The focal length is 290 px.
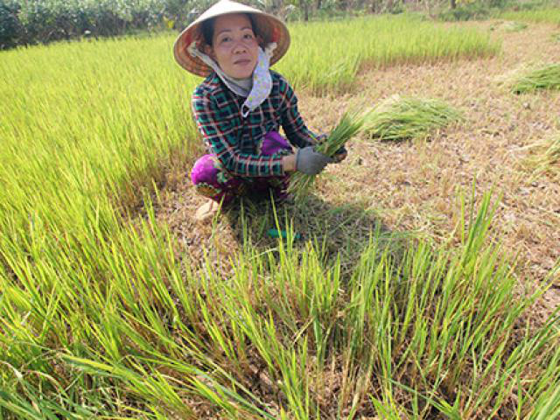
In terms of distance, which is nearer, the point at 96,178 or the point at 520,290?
the point at 520,290

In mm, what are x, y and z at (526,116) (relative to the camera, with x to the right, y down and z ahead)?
(1878, -710, 2242)

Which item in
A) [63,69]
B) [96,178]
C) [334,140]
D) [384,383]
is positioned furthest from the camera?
[63,69]

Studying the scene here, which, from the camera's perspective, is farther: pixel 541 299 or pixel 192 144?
pixel 192 144

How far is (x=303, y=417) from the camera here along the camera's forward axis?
0.62 meters

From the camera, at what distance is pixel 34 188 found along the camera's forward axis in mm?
1287

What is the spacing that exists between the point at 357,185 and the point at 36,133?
2016 mm

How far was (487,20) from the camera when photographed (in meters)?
8.72

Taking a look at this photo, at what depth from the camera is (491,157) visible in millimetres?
1884

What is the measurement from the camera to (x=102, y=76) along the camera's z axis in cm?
331

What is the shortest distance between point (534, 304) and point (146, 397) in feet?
4.05

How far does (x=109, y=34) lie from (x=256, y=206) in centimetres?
1393

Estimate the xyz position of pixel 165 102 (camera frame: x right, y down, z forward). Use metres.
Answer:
(-0.86, -0.80, 2.21)

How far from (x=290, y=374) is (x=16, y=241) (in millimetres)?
1031

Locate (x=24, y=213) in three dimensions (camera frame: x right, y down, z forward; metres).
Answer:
(-1.03, 0.01, 1.19)

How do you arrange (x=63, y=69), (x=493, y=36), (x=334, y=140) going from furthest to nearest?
(x=493, y=36), (x=63, y=69), (x=334, y=140)

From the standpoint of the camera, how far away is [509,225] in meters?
1.35

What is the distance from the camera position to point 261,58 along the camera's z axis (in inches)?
48.8

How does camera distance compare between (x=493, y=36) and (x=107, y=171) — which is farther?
(x=493, y=36)

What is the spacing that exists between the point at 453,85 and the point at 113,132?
3202 mm

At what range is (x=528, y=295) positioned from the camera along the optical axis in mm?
1030

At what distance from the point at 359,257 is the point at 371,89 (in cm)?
253

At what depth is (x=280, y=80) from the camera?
4.40ft
